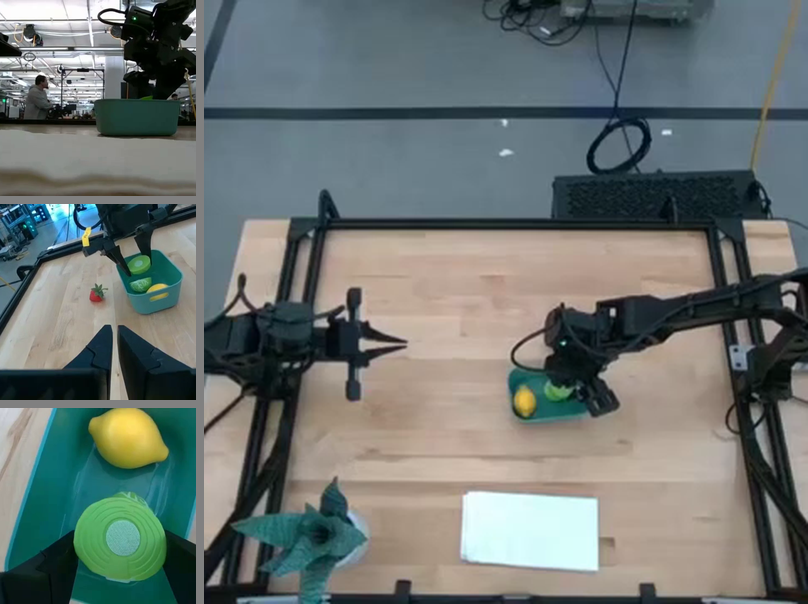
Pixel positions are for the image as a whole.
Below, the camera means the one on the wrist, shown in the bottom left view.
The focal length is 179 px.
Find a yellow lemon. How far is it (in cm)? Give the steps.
Location: (128, 437)
Opposite edges: (99, 453), (156, 425)
Span in the image = sqrt((156 - 99)^2 + (453 - 425)^2) = 64 px
True span ≈ 4.4 cm
Distance from the camera = focal length * true span / span in the image = 179 * 4.4 / 64 = 12.3 cm
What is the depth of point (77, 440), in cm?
14.2
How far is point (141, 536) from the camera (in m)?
0.09
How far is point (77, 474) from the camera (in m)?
0.15
